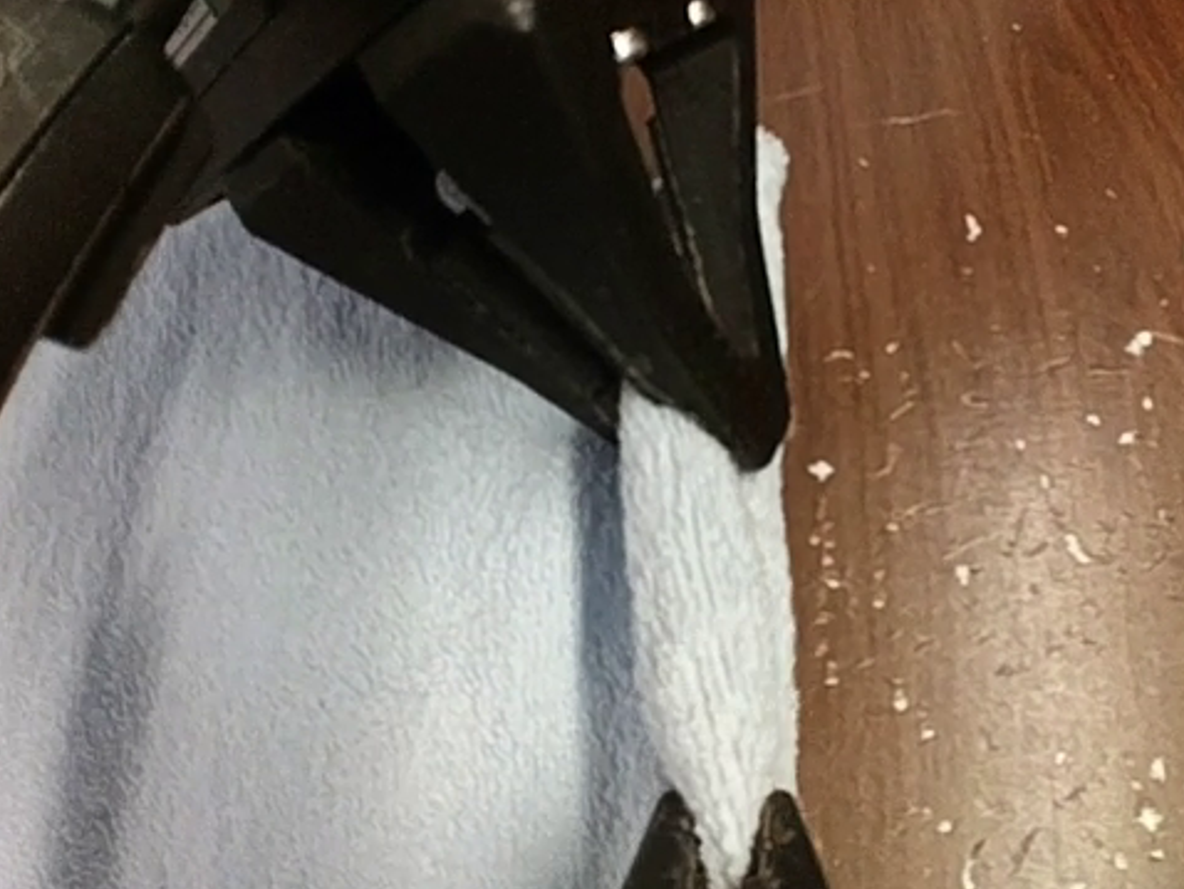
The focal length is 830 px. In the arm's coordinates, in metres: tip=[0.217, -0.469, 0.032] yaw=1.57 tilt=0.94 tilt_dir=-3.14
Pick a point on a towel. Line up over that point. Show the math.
Towel: pixel (313, 657)
Where the gripper would land: (726, 831)
Gap right in the picture ≈ -0.063 m
Gap up in the picture ≈ 0.021 m
Picture right, in the arm's axes = (cos(yaw), sin(yaw)) = (cos(1.57), sin(1.57)) = (0.001, 1.000)
Picture up, in the arm's axes = (-sin(yaw), cos(yaw)) = (-1.000, 0.001)
Move = gap right × picture right + gap up × picture up = -0.063 × (0.001, 1.000) + 0.021 × (-1.000, 0.001) = (-0.021, -0.063) m
New position = tip + move = (0.217, -0.469) + (-0.021, -0.063) = (0.196, -0.532) m
Distance to move = √((-0.021)² + (-0.063)²) = 0.066 m
Lined up to begin with (within 0.02 m)? 0.066 ≥ 0.02, so no
